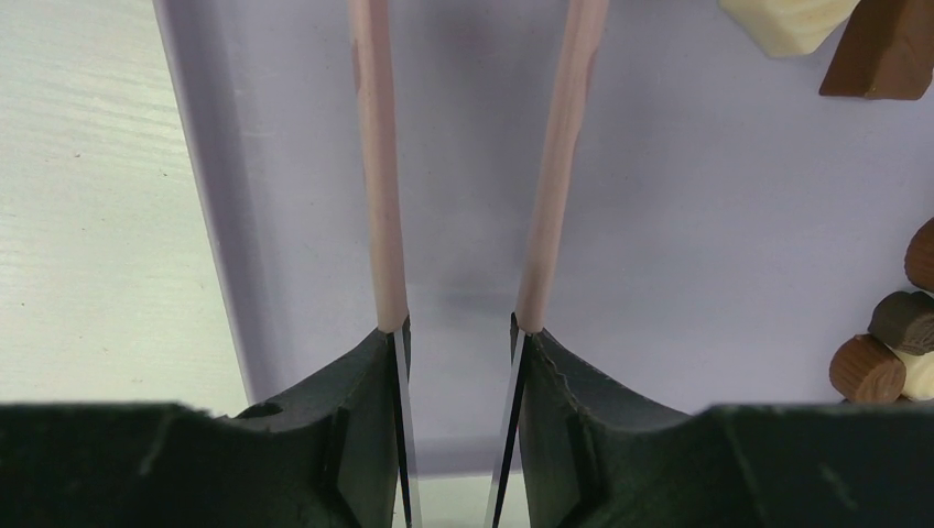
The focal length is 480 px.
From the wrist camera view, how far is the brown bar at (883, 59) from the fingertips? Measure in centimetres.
~13.7 cm
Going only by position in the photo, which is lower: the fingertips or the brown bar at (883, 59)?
the fingertips
